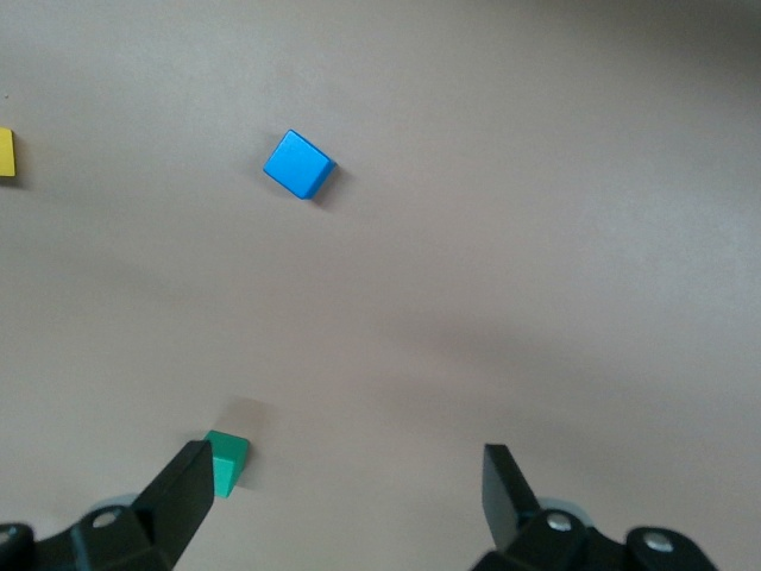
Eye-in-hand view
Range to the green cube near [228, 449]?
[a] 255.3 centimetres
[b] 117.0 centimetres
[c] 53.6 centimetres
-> c
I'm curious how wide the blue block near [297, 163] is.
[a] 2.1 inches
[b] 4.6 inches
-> a
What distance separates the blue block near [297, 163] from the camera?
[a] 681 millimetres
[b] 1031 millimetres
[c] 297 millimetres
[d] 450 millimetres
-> d
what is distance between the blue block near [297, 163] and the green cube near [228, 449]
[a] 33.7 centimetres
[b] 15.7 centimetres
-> a
